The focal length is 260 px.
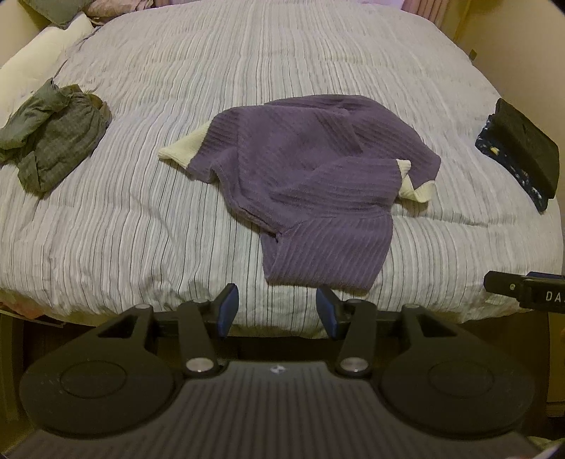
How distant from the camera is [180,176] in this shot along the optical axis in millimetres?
486

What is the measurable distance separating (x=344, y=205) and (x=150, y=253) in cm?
34.6

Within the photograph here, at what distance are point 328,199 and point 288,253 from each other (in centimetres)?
11.4

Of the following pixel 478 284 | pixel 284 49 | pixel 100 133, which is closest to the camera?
pixel 478 284

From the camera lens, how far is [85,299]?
396 millimetres

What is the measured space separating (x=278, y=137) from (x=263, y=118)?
4.8 cm

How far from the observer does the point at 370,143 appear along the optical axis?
0.491m

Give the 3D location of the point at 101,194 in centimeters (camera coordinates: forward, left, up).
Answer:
(47.0, 38.5, 6.5)

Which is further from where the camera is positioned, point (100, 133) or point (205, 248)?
point (100, 133)

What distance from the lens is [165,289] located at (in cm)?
40.5

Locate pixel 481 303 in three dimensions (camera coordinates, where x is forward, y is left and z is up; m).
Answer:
(0.415, -0.432, -0.169)

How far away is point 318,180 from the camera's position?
0.432 meters

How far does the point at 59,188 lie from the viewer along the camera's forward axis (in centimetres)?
47.5

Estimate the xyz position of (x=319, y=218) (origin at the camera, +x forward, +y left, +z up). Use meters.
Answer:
(0.419, -0.066, 0.010)

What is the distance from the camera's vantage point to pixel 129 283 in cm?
40.5

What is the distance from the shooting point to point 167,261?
0.416 m

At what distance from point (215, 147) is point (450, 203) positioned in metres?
0.490

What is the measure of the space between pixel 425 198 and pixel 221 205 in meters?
0.378

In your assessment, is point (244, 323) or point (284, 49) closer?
point (244, 323)

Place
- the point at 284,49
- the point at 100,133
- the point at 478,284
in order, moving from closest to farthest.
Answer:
the point at 478,284
the point at 100,133
the point at 284,49

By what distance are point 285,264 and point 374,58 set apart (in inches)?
29.39

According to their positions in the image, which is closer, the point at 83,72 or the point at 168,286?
the point at 168,286

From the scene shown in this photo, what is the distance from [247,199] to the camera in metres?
0.427
